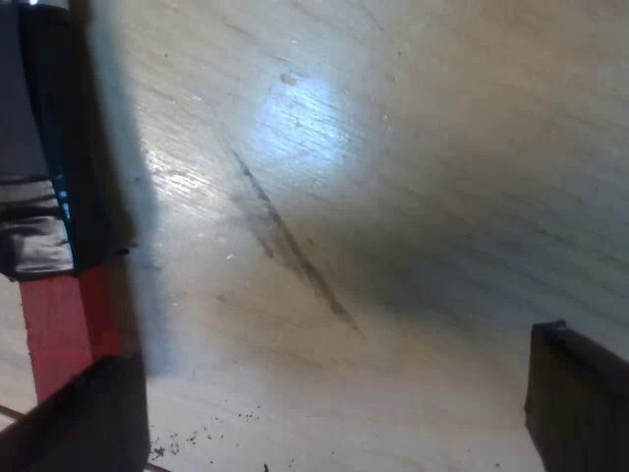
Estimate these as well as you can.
[request] Distance of the spot at pixel (x=466, y=61) from the lens, in millimetres? Don't use digits.
[reply] One hundred sixty-two millimetres.
[request] Tell me the distance from the viewpoint to the spot at pixel (x=319, y=323). Measure in millimetres. Don't use digits.
[reply] One hundred eighty-eight millimetres.
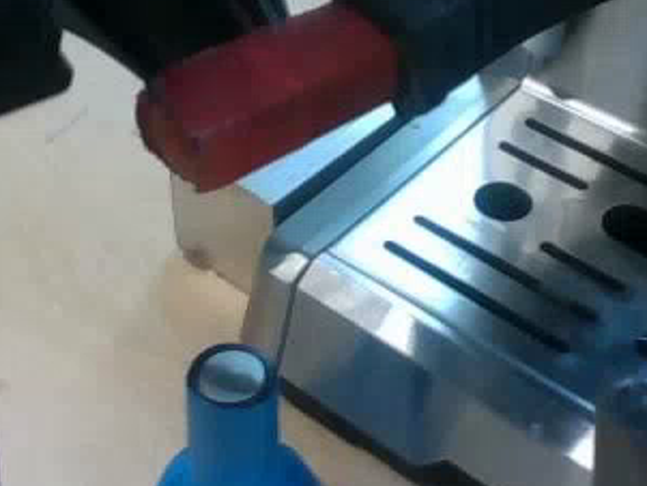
[request] Distance of the spot at pixel (x=196, y=435) from the lens, in millimetres? Don't use digits.
[reply] Three hundred sixty millimetres.
[request] Tell me the distance from the viewpoint to the spot at pixel (x=160, y=463). Measure in millimetres. Don't use digits.
[reply] Four hundred eighteen millimetres.
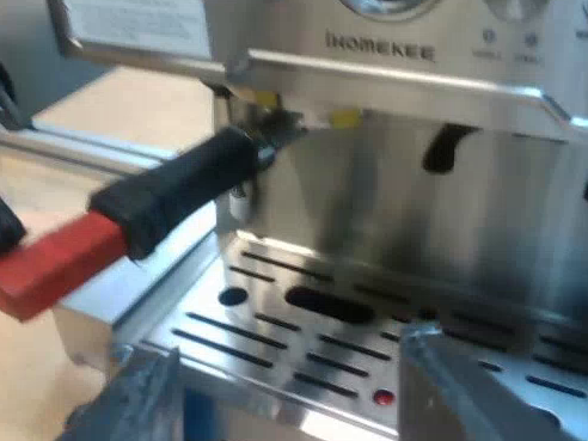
[request] Distance of the spot at pixel (x=57, y=136) from the lens, in millimetres? Don't use digits.
[reply] Six hundred eighty-five millimetres.
[request] Tell me the distance from the viewpoint to the spot at pixel (x=212, y=238). Measure in millimetres. Don't use digits.
[reply] Four hundred ninety-six millimetres.
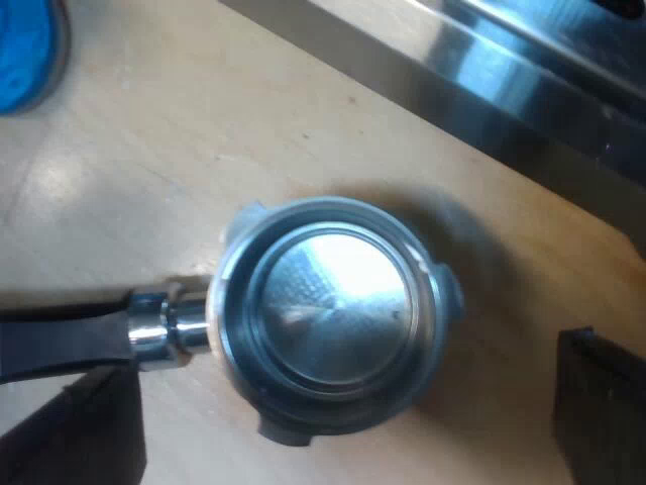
[request] Distance of the spot at pixel (x=2, y=81) from the lens, in millimetres? Don't use digits.
[reply] One hundred ninety-two millimetres.
[request] Tell me the distance from the viewpoint to the spot at pixel (x=8, y=40). Measure in millimetres. Don't use digits.
[reply] One hundred eighty-seven millimetres.
